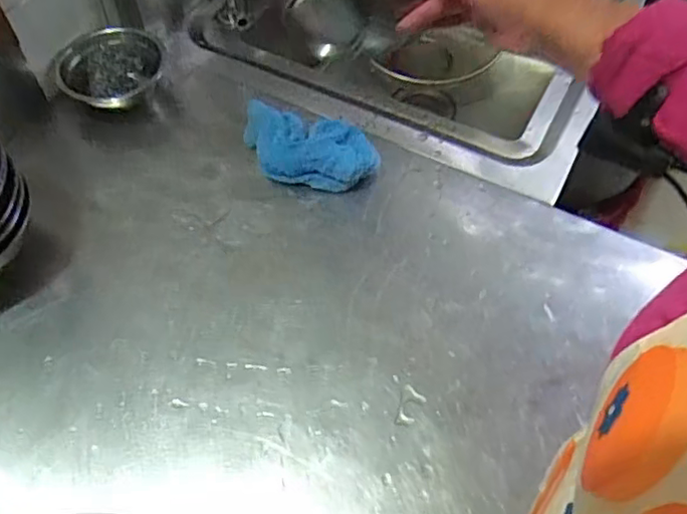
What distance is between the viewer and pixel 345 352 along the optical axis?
0.615 meters

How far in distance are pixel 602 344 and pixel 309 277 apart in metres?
0.291

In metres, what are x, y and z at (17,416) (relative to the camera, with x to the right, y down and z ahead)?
(-0.295, 0.144, 0.582)

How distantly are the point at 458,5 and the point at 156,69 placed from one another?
1.338 ft

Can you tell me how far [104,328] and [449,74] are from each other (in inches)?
26.58

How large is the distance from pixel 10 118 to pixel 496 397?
58.8 cm

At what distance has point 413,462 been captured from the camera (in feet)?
1.823

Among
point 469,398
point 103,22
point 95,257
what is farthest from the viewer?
point 103,22

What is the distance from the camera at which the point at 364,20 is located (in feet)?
1.938

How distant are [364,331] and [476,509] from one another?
18.9 cm

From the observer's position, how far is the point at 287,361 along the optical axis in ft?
1.998

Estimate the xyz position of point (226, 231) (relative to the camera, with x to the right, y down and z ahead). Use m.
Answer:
(-0.126, -0.028, 0.691)

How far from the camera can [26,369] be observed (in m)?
0.599

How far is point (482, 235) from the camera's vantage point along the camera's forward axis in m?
0.690

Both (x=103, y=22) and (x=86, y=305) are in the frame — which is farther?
(x=103, y=22)

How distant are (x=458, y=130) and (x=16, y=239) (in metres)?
0.505

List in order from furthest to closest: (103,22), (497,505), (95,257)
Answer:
1. (103,22)
2. (95,257)
3. (497,505)

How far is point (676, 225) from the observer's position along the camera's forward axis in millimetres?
681

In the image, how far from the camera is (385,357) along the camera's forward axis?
611mm

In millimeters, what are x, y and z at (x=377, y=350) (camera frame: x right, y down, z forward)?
(32, 90, 616)

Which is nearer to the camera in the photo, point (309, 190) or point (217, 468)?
point (217, 468)

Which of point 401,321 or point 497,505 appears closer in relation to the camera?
point 497,505

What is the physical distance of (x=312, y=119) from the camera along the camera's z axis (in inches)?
29.59
